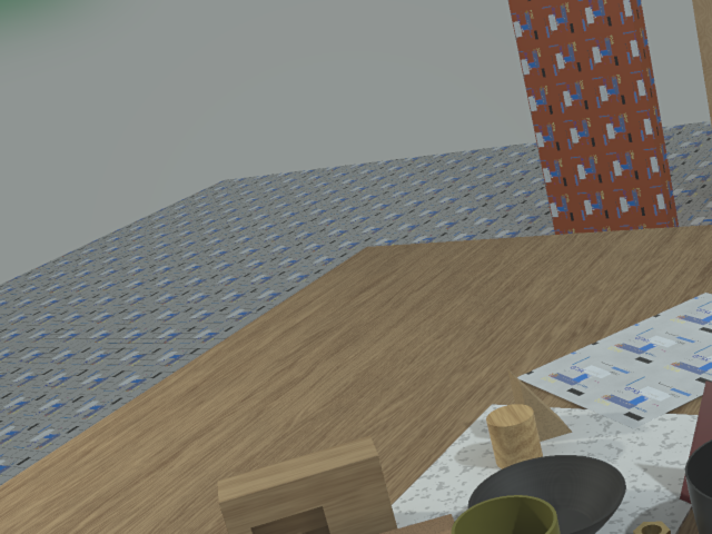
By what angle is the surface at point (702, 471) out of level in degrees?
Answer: 88°
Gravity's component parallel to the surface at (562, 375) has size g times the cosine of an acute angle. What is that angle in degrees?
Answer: 90°
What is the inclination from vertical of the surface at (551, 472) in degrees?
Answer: 40°
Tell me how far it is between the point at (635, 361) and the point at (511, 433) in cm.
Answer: 25.6 cm
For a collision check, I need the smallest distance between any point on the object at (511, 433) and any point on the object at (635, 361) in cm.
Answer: 8.6 cm
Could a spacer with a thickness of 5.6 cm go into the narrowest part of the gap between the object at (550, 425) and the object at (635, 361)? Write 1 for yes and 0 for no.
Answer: 0
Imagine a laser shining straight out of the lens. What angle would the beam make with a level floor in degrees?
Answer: 16°
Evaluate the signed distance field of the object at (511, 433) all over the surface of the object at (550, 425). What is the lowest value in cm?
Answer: 0.7 cm
